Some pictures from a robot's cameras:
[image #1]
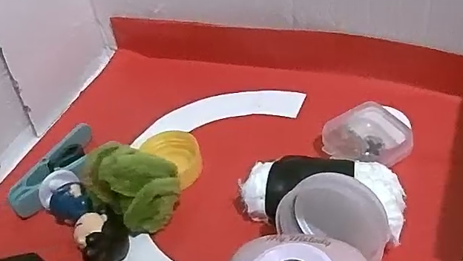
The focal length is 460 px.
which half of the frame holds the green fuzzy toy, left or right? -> Left
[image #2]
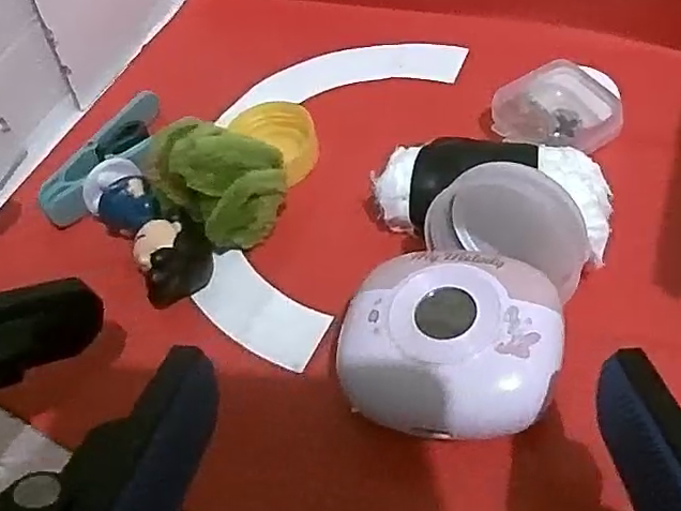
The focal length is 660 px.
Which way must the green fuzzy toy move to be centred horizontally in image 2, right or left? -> Right
